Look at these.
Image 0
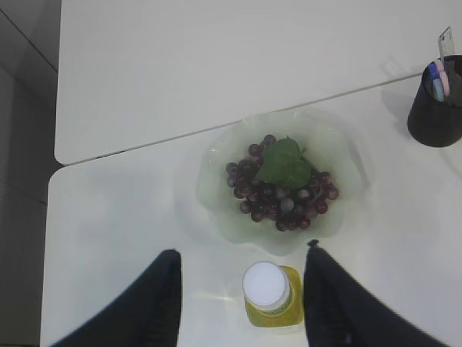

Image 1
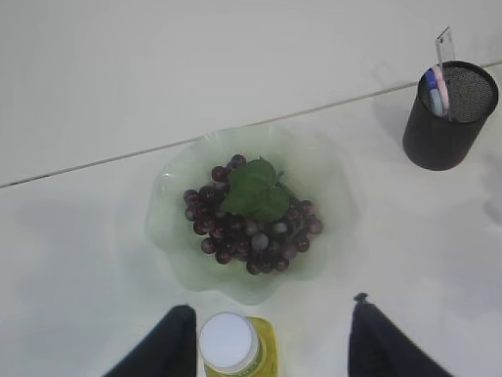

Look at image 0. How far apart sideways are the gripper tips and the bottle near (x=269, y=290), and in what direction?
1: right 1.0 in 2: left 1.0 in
1
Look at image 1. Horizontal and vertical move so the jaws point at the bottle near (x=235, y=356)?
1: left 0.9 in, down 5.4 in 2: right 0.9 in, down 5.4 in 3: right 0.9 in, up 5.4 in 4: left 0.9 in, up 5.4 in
1
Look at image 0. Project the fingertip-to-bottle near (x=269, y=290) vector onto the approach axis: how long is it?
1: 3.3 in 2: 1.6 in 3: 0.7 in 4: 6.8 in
4
